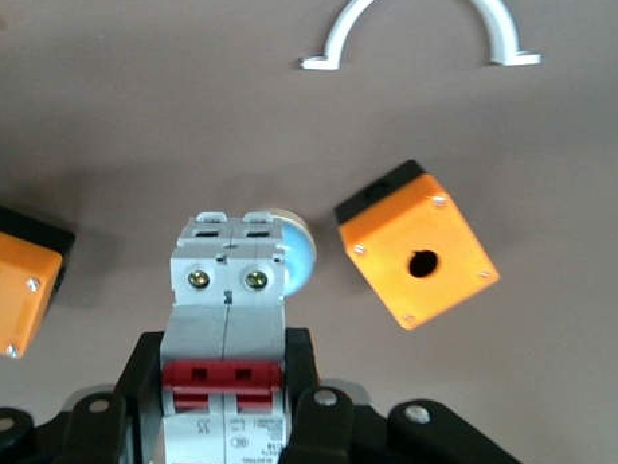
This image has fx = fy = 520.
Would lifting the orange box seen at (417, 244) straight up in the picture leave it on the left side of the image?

no

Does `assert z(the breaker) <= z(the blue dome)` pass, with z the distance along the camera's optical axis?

yes

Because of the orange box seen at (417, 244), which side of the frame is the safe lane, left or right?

left

